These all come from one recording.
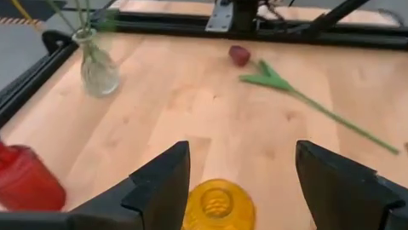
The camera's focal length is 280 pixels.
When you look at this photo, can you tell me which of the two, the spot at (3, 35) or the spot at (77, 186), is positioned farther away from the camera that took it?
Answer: The spot at (3, 35).
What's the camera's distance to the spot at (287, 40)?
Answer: 59.3 cm.
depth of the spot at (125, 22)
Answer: 67.3 cm.
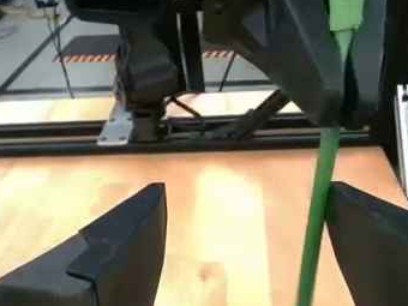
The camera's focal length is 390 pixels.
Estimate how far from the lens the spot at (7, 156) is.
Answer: 65.5 cm.
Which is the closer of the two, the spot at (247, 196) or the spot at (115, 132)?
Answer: The spot at (247, 196).
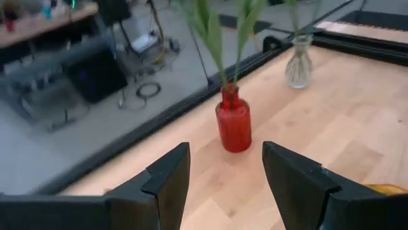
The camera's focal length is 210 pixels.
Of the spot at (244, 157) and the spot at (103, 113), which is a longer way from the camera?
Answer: The spot at (103, 113).
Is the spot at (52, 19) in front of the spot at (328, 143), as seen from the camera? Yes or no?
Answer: No.
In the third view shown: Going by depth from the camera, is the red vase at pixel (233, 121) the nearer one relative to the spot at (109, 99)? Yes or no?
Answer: Yes.
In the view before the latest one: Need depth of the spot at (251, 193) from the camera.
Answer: 54.1 cm.
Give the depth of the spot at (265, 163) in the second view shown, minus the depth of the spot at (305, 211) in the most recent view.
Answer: 51.9 cm.
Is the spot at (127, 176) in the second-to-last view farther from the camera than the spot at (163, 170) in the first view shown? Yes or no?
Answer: Yes.
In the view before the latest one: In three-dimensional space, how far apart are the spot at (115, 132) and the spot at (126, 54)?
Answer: 15.8 cm.
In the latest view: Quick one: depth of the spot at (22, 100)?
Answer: 225.6 cm.
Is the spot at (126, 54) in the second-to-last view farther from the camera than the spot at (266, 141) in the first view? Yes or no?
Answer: Yes.
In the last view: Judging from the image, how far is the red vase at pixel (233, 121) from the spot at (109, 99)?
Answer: 226.4 cm.
